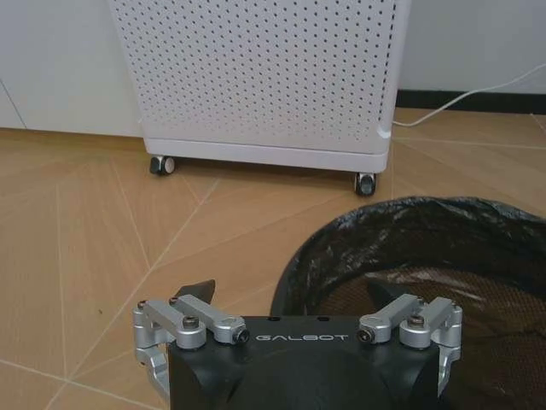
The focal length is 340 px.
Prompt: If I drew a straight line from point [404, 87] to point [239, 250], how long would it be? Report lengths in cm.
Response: approx. 81.2 cm

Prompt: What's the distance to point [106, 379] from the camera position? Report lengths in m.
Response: approx. 0.434 m

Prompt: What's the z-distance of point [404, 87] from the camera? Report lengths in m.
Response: approx. 1.073 m

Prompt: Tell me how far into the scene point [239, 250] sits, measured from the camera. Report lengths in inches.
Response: approx. 24.2 in

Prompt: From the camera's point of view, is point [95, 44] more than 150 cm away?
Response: no

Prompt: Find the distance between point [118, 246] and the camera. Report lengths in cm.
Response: approx. 64.0 cm

